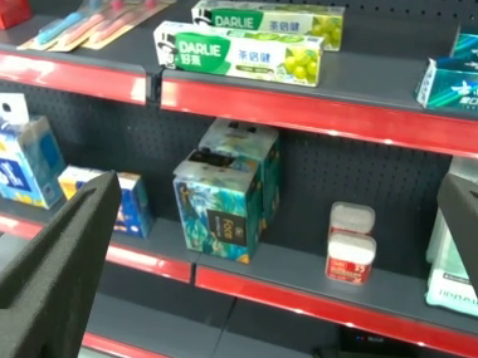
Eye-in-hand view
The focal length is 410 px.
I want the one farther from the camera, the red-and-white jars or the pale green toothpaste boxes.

The red-and-white jars

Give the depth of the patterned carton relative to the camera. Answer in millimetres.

Around 672 millimetres

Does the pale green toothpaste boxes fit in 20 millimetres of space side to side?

No

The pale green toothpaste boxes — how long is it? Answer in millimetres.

Around 216 millimetres

